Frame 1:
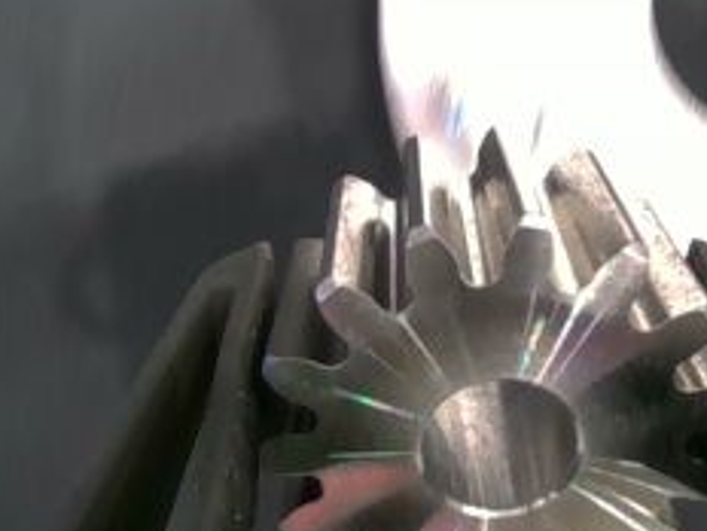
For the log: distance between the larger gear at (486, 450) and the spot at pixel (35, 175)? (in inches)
4.5 inches
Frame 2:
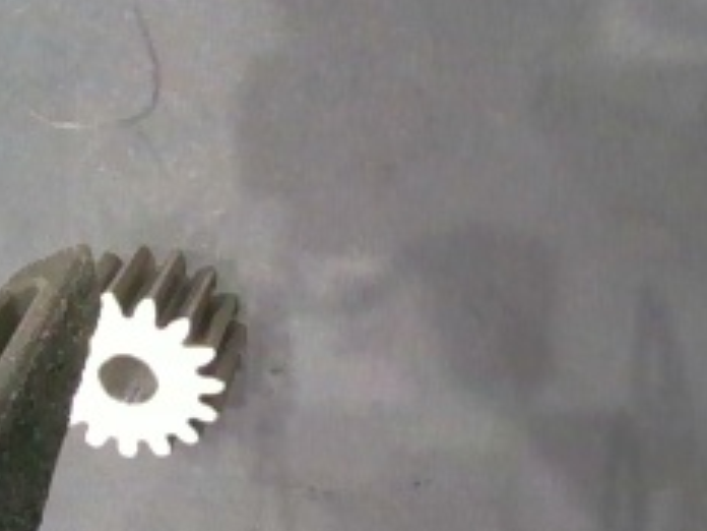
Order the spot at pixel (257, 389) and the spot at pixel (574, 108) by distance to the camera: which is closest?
the spot at pixel (574, 108)
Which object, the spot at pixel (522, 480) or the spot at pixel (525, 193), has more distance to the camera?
the spot at pixel (522, 480)
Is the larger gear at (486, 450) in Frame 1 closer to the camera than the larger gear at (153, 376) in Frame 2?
yes
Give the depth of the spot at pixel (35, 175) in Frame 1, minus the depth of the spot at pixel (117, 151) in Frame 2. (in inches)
-3.2 inches
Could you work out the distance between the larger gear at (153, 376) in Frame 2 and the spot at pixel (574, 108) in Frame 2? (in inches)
5.1 inches
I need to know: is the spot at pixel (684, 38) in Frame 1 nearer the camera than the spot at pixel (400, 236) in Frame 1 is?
no
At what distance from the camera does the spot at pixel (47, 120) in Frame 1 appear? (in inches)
7.0 inches
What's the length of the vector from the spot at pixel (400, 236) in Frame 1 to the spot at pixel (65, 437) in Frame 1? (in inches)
4.7 inches
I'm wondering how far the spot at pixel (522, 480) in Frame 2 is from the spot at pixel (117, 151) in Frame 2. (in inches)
6.0 inches
